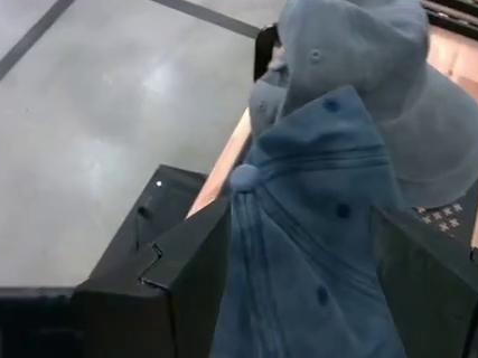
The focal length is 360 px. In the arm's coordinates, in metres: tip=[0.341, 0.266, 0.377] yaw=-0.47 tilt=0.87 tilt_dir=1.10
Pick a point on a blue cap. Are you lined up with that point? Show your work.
Blue cap: at (302, 235)
Spot straight below the gripper: (291, 276)
Offset right in the image ≈ 0.006 m
Offset up in the image ≈ 0.023 m
Image right, in the arm's axes = (cos(yaw), sin(yaw)) = (cos(-0.47), sin(-0.47)) = (0.892, -0.453)
Image up, in the arm's axes = (-sin(yaw), cos(yaw)) = (0.453, 0.892)
Move = offset right × image right + offset up × image up = 0.006 × (0.892, -0.453) + 0.023 × (0.453, 0.892) = (0.016, 0.018) m
Target = tip + move = (0.341, 0.266) + (0.016, 0.018) = (0.357, 0.284) m
Length of the move = √(0.016² + 0.018²) = 0.024 m
Lined up (within 0.02 m)? 0.024 ≥ 0.02, so no
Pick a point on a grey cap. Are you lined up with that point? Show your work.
Grey cap: at (369, 78)
Spot straight below the gripper: (291, 276)
Offset right in the image ≈ 0.055 m
Offset up in the image ≈ 0.128 m
Image right, in the arm's axes = (cos(yaw), sin(yaw)) = (cos(-0.47), sin(-0.47)) = (0.892, -0.453)
Image up, in the arm's axes = (-sin(yaw), cos(yaw)) = (0.453, 0.892)
Move = offset right × image right + offset up × image up = 0.055 × (0.892, -0.453) + 0.128 × (0.453, 0.892) = (0.107, 0.089) m
Target = tip + move = (0.341, 0.266) + (0.107, 0.089) = (0.448, 0.355) m
Length of the move = √(0.107² + 0.089²) = 0.139 m
Lined up (within 0.02 m)? 0.139 ≥ 0.02, so no
